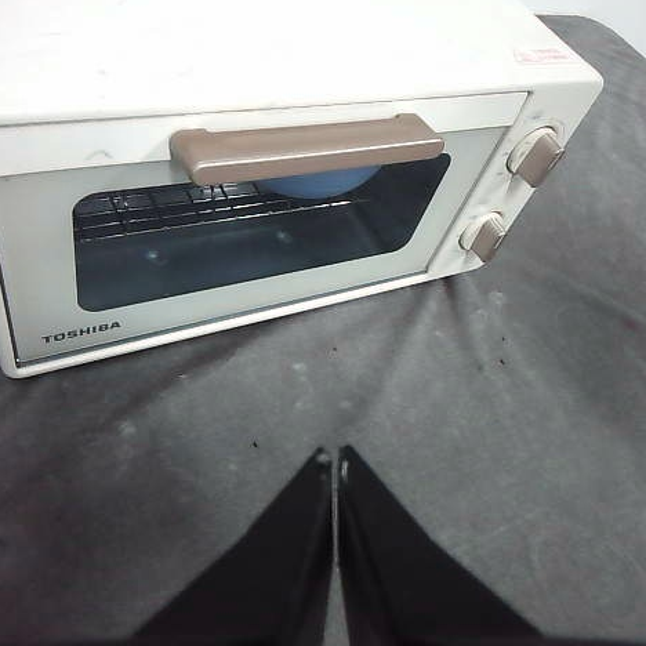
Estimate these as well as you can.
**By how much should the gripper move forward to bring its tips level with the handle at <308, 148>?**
7.4in

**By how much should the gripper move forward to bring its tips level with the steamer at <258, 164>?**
6.7in

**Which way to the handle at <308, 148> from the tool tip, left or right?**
left

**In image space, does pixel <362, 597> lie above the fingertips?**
no

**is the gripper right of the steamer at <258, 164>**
yes

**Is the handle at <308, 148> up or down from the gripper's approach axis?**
up

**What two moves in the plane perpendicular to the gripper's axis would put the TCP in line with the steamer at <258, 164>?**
1.4in to the left, 1.5in up

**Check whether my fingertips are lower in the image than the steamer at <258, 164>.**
yes

